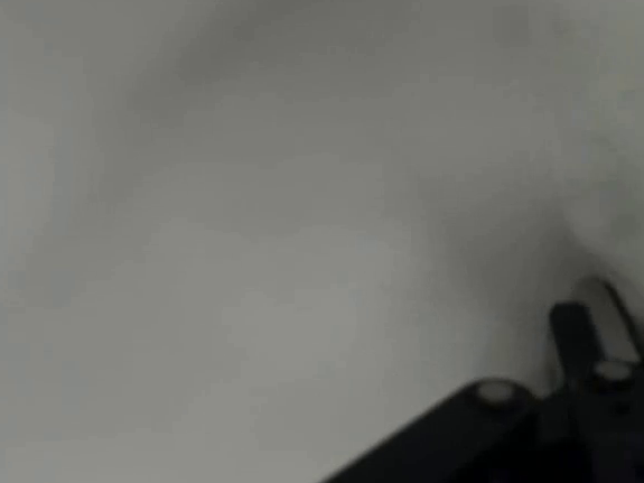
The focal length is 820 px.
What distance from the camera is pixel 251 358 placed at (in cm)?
16.5

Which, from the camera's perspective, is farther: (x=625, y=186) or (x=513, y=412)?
(x=625, y=186)

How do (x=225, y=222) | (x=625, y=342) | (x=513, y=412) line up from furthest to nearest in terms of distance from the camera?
(x=225, y=222)
(x=625, y=342)
(x=513, y=412)

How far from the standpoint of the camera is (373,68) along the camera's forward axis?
0.492 feet

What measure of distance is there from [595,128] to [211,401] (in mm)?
92

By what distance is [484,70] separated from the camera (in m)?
0.150

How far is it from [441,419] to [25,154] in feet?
0.284

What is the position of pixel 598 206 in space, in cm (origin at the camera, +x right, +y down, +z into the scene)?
(5.4, -0.7, 15.5)

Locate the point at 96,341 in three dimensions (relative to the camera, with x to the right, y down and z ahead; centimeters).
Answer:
(-4.1, 1.9, 16.3)

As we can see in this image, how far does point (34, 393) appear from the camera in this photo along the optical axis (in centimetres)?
16.6

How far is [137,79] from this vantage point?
150mm

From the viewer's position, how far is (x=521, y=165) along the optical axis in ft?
0.508

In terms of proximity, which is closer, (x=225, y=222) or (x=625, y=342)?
(x=625, y=342)

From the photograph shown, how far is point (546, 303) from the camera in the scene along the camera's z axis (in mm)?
163

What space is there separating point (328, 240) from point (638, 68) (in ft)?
0.220

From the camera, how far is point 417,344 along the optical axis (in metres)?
0.165

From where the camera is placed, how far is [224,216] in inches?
6.18

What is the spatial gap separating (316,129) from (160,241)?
3.5 cm

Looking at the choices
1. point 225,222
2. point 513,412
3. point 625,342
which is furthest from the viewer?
point 225,222

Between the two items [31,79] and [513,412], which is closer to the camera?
[513,412]

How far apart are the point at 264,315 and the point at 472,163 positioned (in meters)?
0.049

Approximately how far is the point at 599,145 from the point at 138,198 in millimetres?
86

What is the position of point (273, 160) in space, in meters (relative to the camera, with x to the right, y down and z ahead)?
(-0.008, -0.015, 0.154)
